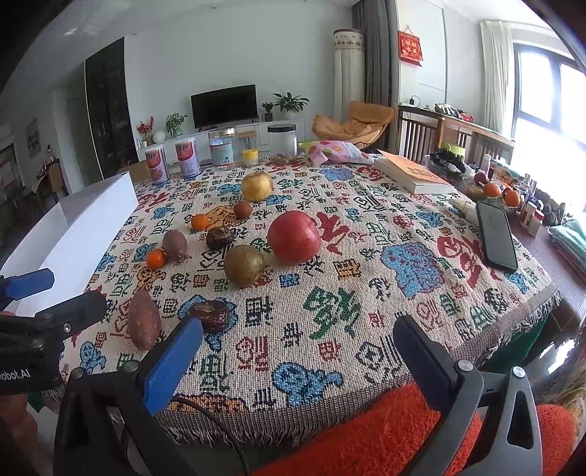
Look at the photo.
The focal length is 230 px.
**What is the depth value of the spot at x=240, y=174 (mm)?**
588 mm.

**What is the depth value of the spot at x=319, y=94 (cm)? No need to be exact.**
248 cm.

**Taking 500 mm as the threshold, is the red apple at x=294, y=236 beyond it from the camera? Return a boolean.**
False

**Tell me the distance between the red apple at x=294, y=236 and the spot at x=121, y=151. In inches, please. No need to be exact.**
142 in.

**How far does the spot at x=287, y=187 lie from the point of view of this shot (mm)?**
493 mm.

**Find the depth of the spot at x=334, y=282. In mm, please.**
268 mm.

